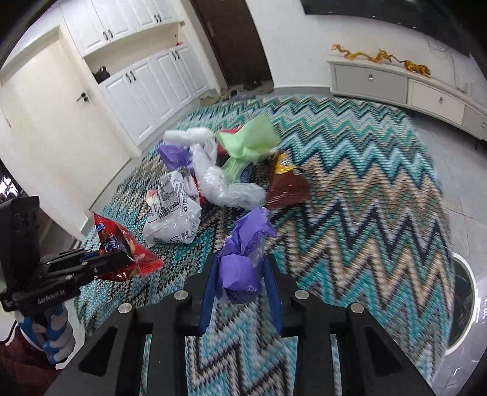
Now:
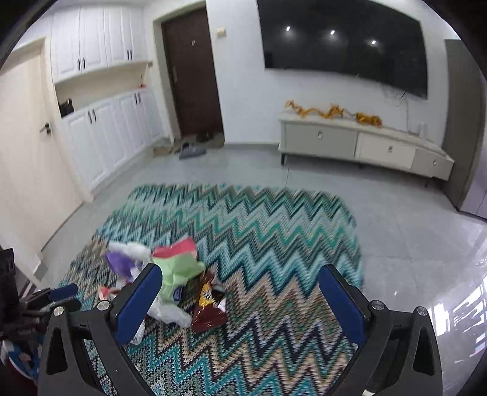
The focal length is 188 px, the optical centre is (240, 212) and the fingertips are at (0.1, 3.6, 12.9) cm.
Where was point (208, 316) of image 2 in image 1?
[287, 186]
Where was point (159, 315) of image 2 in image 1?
[222, 196]
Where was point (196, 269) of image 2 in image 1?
[271, 142]
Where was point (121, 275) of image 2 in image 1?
[177, 165]
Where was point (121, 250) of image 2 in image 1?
[179, 137]
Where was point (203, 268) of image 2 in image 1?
[275, 150]
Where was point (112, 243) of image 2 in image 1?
[169, 133]
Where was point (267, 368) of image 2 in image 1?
[360, 265]
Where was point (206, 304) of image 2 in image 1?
[286, 171]
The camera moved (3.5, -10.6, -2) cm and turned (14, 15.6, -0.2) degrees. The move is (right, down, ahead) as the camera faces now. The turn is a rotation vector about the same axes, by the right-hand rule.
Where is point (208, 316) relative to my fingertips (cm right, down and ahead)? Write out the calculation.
Same point in image 1: (287, 186)
Lens distortion: too large to triangulate
Estimated depth ≈ 19.5 cm
Right of the camera ≈ -3.8 cm
Down from the camera ≈ 12.3 cm
From the fingertips = (right, down, depth) − fingertips = (-3.8, 12.3, 19.5) − (0.1, 3.6, 12.9) = (-3.9, 8.7, 6.6) cm
Between the fingers? no
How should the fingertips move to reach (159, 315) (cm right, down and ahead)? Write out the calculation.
Same point in image 1: (222, 196)
Lens distortion: too large to triangulate
Estimated depth ≈ 20.1 cm
Right of the camera ≈ -10.5 cm
Down from the camera ≈ 13.4 cm
From the fingertips = (right, down, depth) − fingertips = (-10.5, 13.4, 20.1) − (0.1, 3.6, 12.9) = (-10.6, 9.8, 7.2) cm
Between the fingers? no
